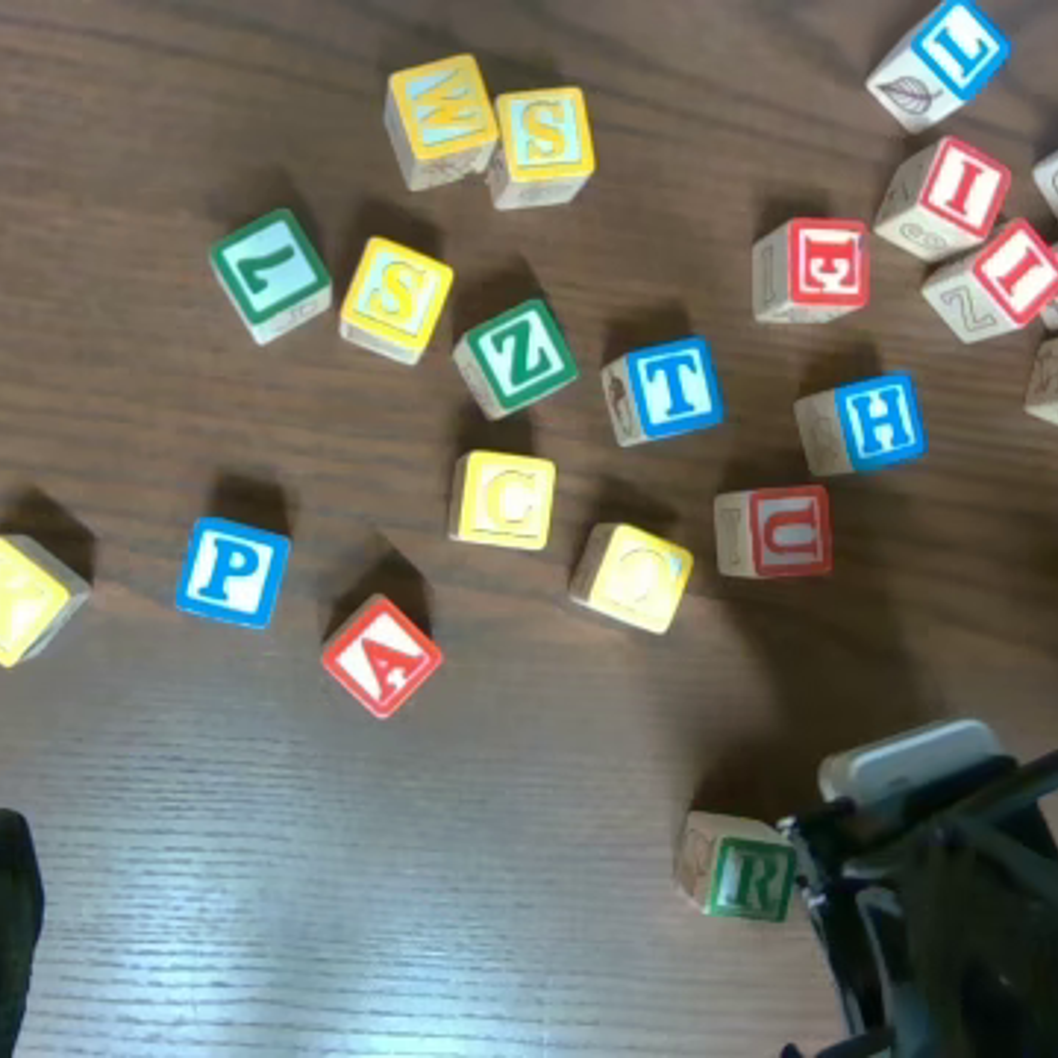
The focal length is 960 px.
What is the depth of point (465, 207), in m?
0.349
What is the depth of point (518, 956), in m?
0.350
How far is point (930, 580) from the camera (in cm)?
37.5
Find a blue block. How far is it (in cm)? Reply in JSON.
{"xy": [233, 559], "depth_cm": 30.7}
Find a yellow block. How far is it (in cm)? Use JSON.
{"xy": [506, 483], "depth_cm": 31.9}
